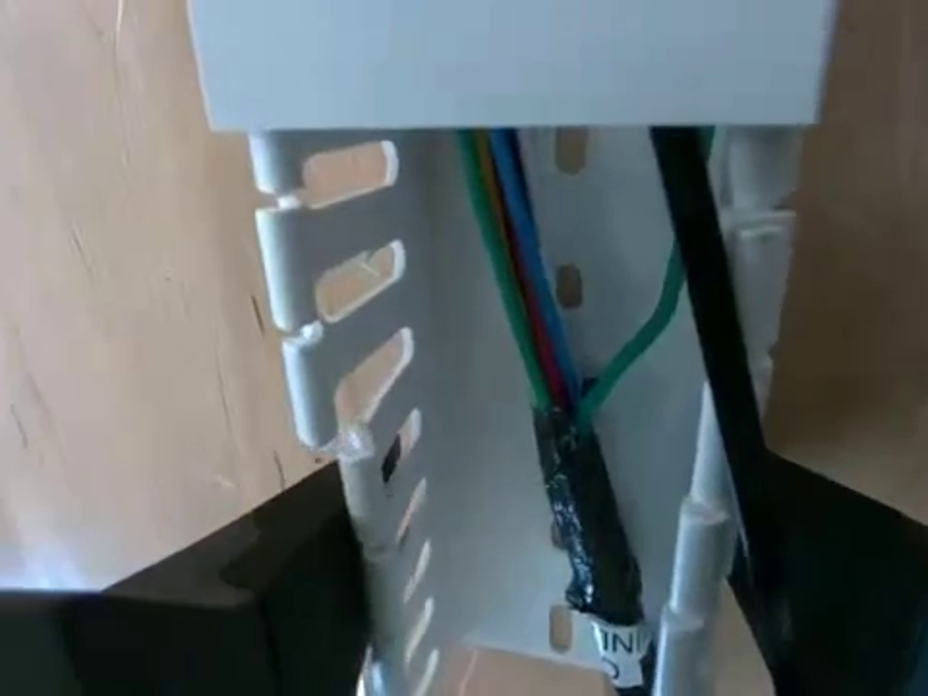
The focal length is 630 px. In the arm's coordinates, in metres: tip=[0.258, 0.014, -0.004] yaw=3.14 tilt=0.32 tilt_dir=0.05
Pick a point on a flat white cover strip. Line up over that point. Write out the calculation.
Flat white cover strip: at (507, 57)
Where the gripper would land: (550, 462)
Gap right in the picture ≈ 0.004 m
Gap up in the picture ≈ 0.062 m
Picture right, in the arm's axes = (cos(yaw), sin(yaw)) = (cos(3.14), sin(3.14)) = (-1.000, 0.002)
Picture up, in the arm's axes = (-sin(yaw), cos(yaw)) = (-0.002, -1.000)
Move = gap right * picture right + gap up * picture up = 0.004 * (-1.000, 0.002) + 0.062 * (-0.002, -1.000) = (-0.004, -0.062) m
Target = tip + move = (0.258, 0.014) + (-0.004, -0.062) = (0.254, -0.048) m
Distance to move = sqrt((-0.004)^2 + (-0.062)^2) = 0.062 m
Lined up already (within 0.02 m)? 0.062 >= 0.02, so no
